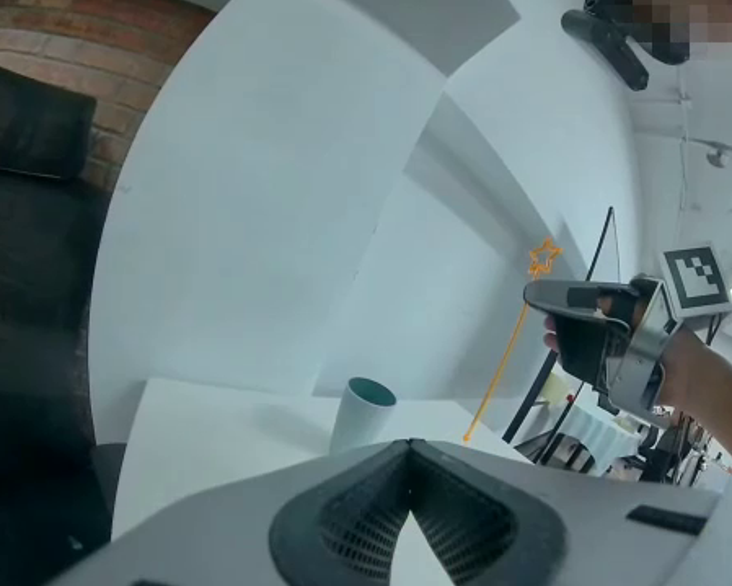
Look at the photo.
- What is the distance between the camera and the cup seen at (362,412)? Tell me briefly.
- The cup seen at (362,412) sits about 30.0 cm away.
- Tell me: the surface at (421,279) or the surface at (556,293), which is nearer the camera? Tell me briefly.
- The surface at (556,293), by the look of it.
- Say which is nearer to the lens: the surface at (590,244) or the surface at (465,265). Tell me briefly.
- The surface at (465,265) is closer.
- Estimate the camera's range to the surface at (587,417). Tell me briefly.
- Looks like 137.6 cm.
- Distance from the cup seen at (362,412) to the surface at (587,417)? Tell me briefly.
- The distance is about 225.9 cm.
- Depth reading at the surface at (450,281)? Tell me briefly.
- Somewhere near 78.6 cm.
